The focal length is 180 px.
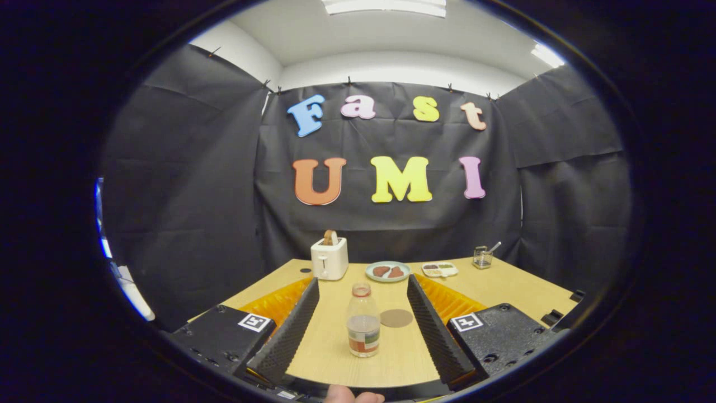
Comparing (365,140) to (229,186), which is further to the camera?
(365,140)

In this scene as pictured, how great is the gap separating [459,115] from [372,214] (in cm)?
109.3

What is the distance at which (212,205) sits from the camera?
2.362 ft

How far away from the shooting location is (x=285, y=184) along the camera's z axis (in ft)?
3.373

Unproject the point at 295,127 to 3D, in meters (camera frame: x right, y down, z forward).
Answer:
(-0.471, -0.650, 1.103)

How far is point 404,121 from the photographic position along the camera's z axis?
1.097 metres

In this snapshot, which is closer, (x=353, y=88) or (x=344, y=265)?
(x=344, y=265)

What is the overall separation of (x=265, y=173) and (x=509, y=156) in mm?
1747

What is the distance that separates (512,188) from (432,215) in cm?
72.5

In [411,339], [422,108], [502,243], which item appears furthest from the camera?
[422,108]

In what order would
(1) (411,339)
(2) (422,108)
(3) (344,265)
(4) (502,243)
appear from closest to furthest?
(1) (411,339) < (3) (344,265) < (4) (502,243) < (2) (422,108)

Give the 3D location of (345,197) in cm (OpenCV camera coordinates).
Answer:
(-9.6, -7.2, 102.0)

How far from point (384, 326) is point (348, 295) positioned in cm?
20.6

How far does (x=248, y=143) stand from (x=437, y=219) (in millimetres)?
1304

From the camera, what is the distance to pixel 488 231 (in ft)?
3.287

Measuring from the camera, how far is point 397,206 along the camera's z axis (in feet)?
3.323

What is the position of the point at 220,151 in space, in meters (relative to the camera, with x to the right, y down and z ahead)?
(-0.816, -0.375, 0.763)

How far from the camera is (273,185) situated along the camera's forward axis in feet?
3.311

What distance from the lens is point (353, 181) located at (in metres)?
1.037

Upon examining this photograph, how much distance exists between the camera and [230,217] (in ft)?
2.692

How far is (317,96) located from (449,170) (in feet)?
3.766

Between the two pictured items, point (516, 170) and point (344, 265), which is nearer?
point (344, 265)

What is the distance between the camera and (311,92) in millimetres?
1139
